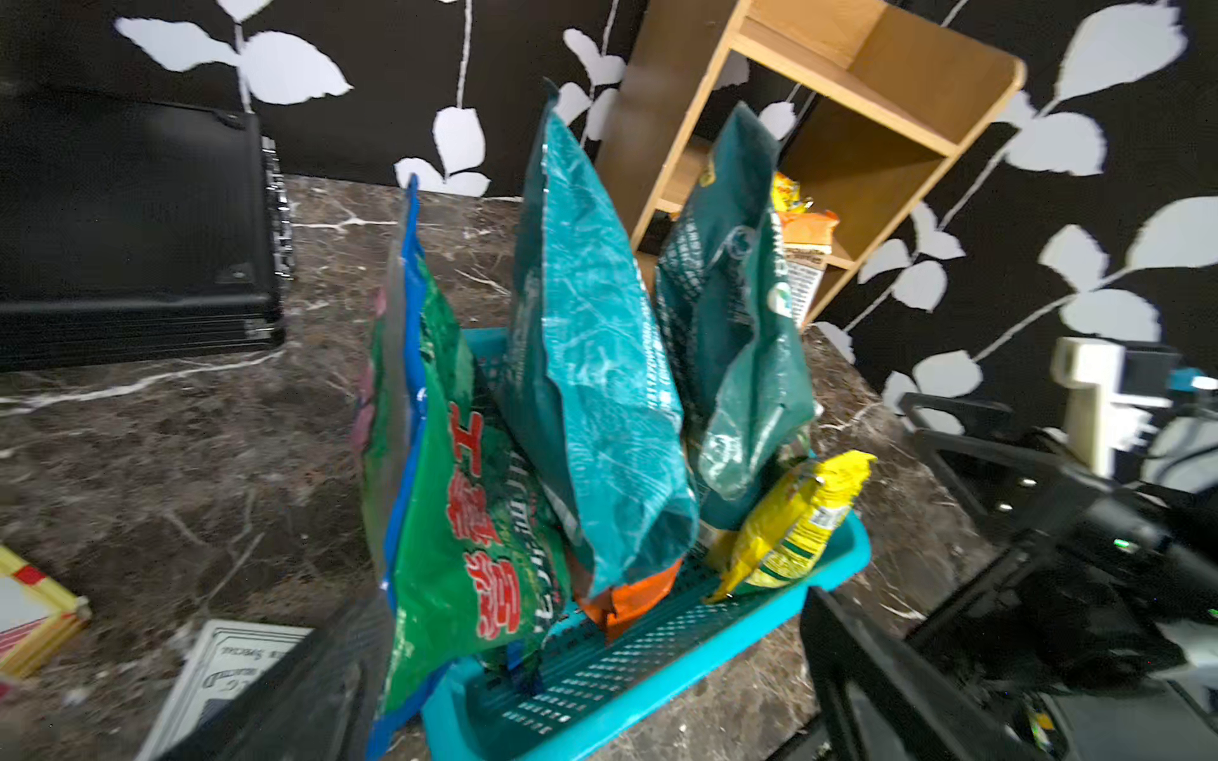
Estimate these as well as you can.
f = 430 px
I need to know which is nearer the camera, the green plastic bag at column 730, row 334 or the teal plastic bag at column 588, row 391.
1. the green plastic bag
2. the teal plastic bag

2.

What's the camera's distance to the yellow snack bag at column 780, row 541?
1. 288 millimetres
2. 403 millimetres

1.

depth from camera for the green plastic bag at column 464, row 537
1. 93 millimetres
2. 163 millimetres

2.

